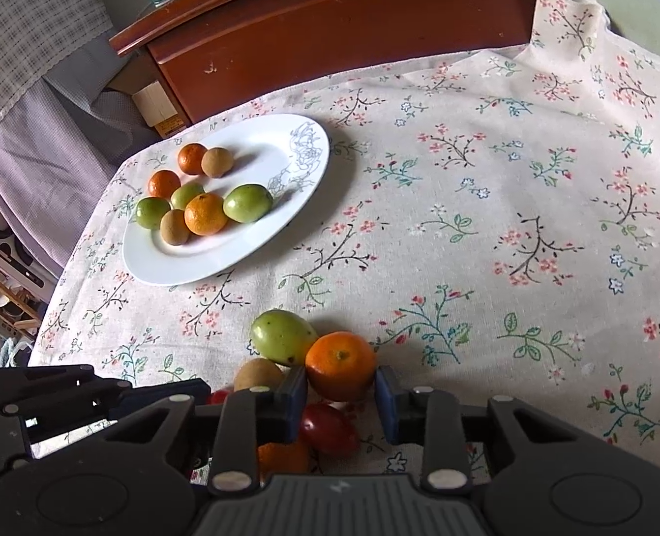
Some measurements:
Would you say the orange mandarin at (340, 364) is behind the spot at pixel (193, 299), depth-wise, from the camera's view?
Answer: nope
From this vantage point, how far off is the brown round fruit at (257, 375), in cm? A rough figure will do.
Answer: 15 centimeters
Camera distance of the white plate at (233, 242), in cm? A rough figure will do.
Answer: 26 centimeters
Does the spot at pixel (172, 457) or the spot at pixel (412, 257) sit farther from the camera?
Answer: the spot at pixel (412, 257)
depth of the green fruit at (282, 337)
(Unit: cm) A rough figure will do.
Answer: 18 centimeters
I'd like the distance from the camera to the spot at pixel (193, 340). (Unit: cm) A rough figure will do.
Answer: 23 centimeters
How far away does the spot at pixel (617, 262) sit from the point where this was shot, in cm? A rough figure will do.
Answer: 16 centimeters
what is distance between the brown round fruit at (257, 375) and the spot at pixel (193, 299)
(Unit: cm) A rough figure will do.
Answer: 12 centimeters
